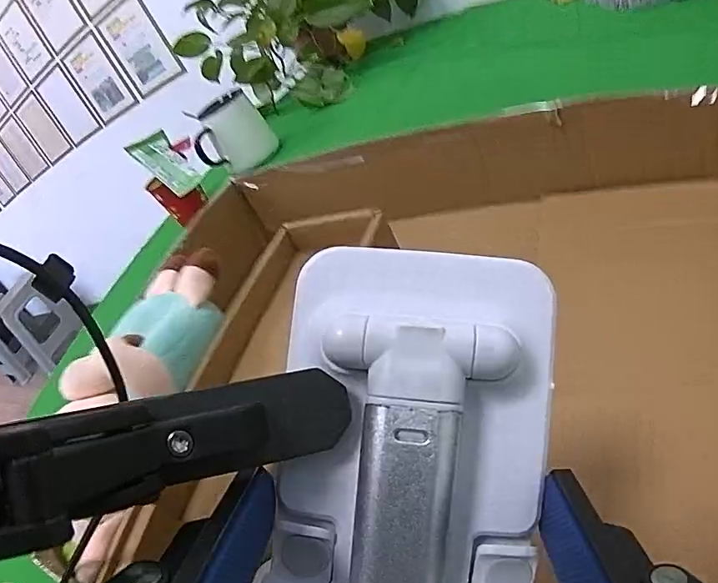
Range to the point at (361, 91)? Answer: 0.787m.
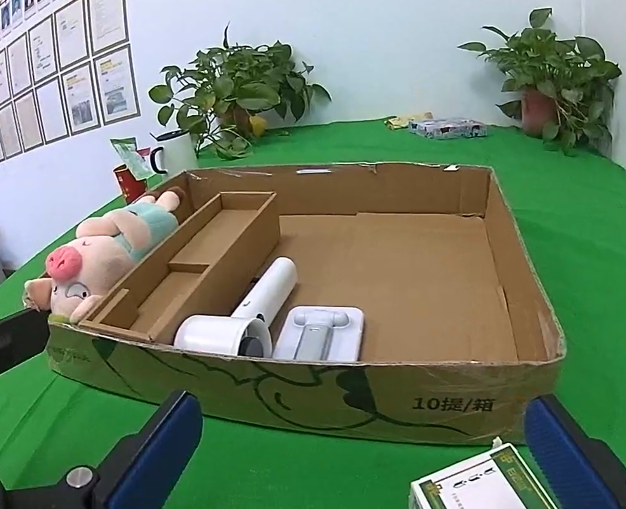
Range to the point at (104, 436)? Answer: 0.244m.
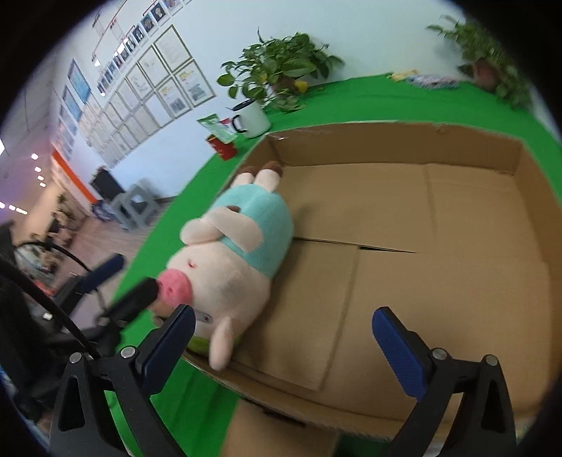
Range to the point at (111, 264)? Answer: 0.159m.
